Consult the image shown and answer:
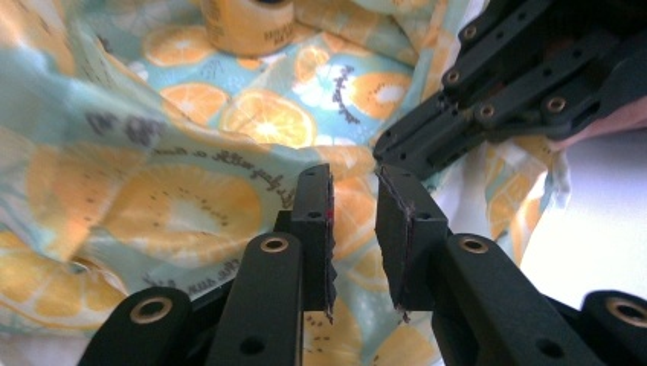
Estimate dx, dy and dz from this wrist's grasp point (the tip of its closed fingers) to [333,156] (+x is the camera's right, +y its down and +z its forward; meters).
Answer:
(-0.006, -0.013, 0.020)

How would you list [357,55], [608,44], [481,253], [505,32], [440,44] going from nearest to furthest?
[481,253] < [608,44] < [505,32] < [440,44] < [357,55]

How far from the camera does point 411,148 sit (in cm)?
14.0

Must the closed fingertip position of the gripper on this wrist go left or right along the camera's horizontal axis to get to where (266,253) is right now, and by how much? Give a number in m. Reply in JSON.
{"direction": "left", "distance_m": 0.022}

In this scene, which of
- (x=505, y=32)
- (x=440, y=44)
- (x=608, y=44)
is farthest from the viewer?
(x=440, y=44)

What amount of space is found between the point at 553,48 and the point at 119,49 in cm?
24.0

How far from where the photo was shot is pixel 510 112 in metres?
0.121

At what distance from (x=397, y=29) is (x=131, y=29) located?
176 millimetres

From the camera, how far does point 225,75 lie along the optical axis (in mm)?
204

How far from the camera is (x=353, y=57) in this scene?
21.7 centimetres

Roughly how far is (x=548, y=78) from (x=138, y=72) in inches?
8.57

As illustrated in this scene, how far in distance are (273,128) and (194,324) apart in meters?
0.130

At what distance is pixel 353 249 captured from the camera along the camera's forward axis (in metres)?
0.123

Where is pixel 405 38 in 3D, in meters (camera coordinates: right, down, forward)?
(0.051, -0.091, 0.206)

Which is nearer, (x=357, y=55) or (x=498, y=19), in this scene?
(x=498, y=19)

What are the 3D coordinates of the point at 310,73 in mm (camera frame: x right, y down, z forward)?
(-8, -69, 206)

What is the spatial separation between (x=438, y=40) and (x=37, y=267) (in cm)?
18.3

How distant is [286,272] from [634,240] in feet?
0.567

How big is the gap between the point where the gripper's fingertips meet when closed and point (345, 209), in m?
0.020

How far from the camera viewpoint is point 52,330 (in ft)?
0.321

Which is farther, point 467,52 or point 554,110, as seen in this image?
point 467,52

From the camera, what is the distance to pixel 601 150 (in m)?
0.183

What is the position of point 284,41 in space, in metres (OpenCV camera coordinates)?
(-0.026, -0.095, 0.221)

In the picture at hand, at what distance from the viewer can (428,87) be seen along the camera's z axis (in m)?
0.162

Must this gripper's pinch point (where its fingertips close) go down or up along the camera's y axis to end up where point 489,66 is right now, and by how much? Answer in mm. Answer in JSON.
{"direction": "up", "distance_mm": 50}

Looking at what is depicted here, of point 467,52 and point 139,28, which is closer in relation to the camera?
point 467,52

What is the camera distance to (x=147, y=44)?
221mm
